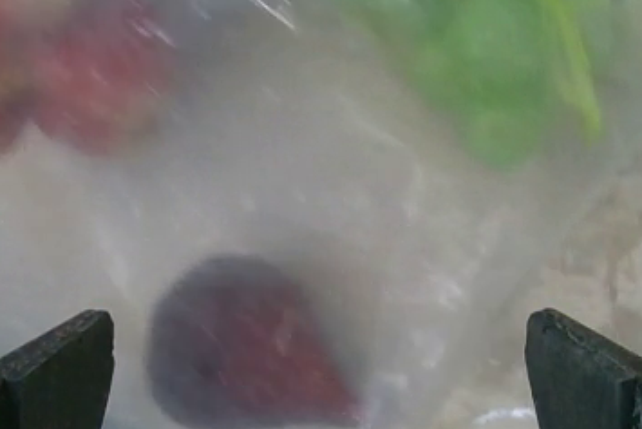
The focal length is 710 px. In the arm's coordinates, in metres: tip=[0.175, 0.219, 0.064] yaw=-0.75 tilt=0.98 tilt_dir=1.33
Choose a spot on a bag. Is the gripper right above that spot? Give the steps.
Bag: pixel (263, 82)
Spot straight below the gripper: (437, 295)
Error right in the picture ~ -0.051 m
Error up in the picture ~ 0.059 m
Picture right, in the arm's axes = (cos(yaw), sin(yaw)) = (cos(-0.75), sin(-0.75)) = (0.732, -0.682)
Picture up, in the arm's axes = (-sin(yaw), cos(yaw)) = (0.682, 0.732)
Move = error right * picture right + error up * picture up = -0.051 * (0.732, -0.682) + 0.059 * (0.682, 0.732) = (0.003, 0.078) m
Goal = tip + move = (0.175, 0.219) + (0.003, 0.078) = (0.178, 0.297) m
Distance to move = sqrt(0.003**2 + 0.078**2) = 0.078 m
Lined up (within 0.02 m)? 0.078 >= 0.02, so no
